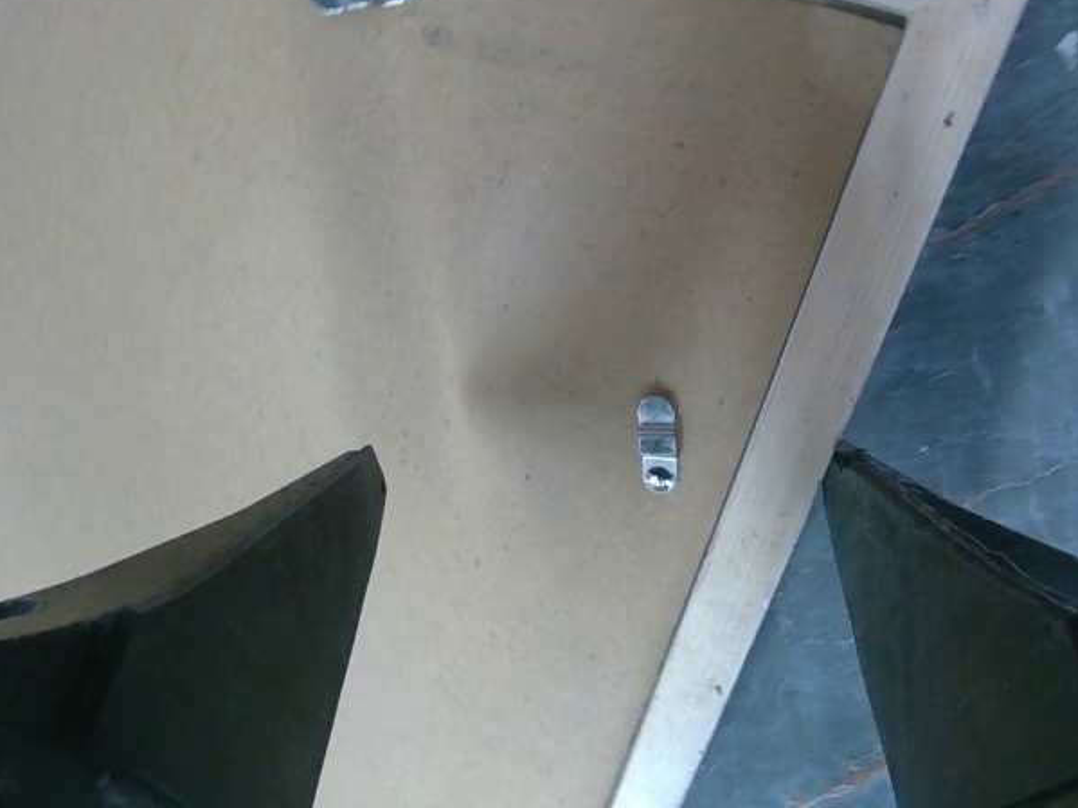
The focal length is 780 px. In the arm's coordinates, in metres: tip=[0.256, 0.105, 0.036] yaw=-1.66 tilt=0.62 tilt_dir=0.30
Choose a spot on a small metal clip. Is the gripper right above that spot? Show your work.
Small metal clip: pixel (657, 412)
Where the gripper would land: (631, 419)
Offset right in the picture ≈ 0.007 m
Offset up in the picture ≈ 0.003 m
Picture right, in the arm's axes = (cos(yaw), sin(yaw)) = (cos(-1.66), sin(-1.66)) = (-0.089, -0.996)
Picture up, in the arm's axes = (-sin(yaw), cos(yaw)) = (0.996, -0.089)
Move = offset right × picture right + offset up × picture up = 0.007 × (-0.089, -0.996) + 0.003 × (0.996, -0.089) = (0.002, -0.007) m
Target = tip + move = (0.256, 0.105) + (0.002, -0.007) = (0.258, 0.098) m
Distance to move = √(0.002² + (-0.007)²) = 0.007 m
Lined up (within 0.02 m)? 0.007 < 0.02, so yes
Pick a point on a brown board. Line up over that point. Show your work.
Brown board: pixel (260, 236)
Where the gripper would land: (631, 419)
Offset right in the picture ≈ -0.089 m
Offset up in the picture ≈ 0.037 m
Picture right, in the arm's axes = (cos(yaw), sin(yaw)) = (cos(-1.66), sin(-1.66)) = (-0.089, -0.996)
Picture up, in the arm's axes = (-sin(yaw), cos(yaw)) = (0.996, -0.089)
Move = offset right × picture right + offset up × picture up = -0.089 × (-0.089, -0.996) + 0.037 × (0.996, -0.089) = (0.045, 0.085) m
Target = tip + move = (0.256, 0.105) + (0.045, 0.085) = (0.301, 0.190) m
Distance to move = √(0.045² + 0.085²) = 0.096 m
Lined up to begin with (within 0.02 m)? 0.096 ≥ 0.02, so no
